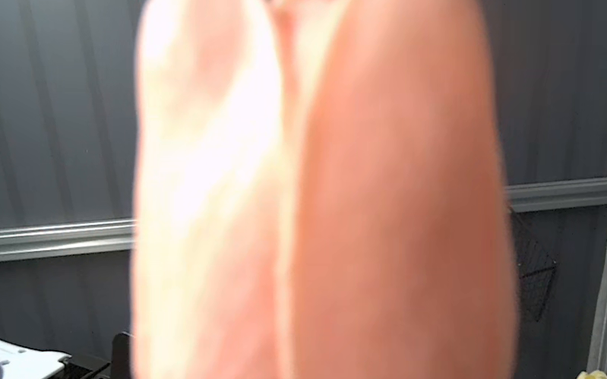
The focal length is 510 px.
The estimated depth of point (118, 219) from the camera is 65.6 centimetres.
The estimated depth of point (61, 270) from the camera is 65.7 centimetres.
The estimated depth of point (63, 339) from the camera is 67.4 centimetres.
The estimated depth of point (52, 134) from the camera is 63.0 centimetres.
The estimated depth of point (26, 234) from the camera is 62.7 centimetres.
